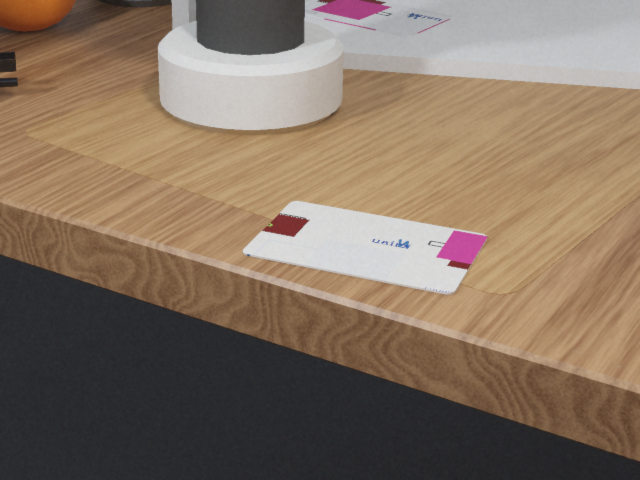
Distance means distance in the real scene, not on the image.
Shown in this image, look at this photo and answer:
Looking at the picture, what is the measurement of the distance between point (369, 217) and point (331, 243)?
30 millimetres

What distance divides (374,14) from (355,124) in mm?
163

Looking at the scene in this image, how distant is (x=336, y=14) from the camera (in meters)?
0.748

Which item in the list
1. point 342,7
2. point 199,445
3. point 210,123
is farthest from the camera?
point 199,445

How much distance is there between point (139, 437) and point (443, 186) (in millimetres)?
955

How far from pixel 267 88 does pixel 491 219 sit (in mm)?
134

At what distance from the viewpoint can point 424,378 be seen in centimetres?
44.2

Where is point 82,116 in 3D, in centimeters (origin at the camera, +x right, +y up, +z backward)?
(-11.9, 6.2, -61.2)

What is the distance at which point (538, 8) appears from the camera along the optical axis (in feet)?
2.531

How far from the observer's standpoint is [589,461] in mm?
1397

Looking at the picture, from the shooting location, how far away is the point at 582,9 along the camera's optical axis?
771mm

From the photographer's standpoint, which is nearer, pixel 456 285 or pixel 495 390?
pixel 495 390

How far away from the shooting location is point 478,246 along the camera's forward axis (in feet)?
1.597

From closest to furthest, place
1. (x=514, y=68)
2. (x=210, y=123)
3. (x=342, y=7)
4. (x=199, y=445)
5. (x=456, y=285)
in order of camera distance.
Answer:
1. (x=456, y=285)
2. (x=210, y=123)
3. (x=514, y=68)
4. (x=342, y=7)
5. (x=199, y=445)

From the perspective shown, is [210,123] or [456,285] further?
[210,123]

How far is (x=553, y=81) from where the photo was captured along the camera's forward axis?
2.199 ft

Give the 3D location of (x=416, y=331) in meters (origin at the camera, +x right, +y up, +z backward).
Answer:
(0.034, -0.033, -0.436)

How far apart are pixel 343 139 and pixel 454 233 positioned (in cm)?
11.2

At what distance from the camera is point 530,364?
0.417 meters

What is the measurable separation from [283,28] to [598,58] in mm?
194

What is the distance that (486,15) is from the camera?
0.755 metres

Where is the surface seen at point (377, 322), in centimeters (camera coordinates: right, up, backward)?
(2.1, -3.0, -44.4)
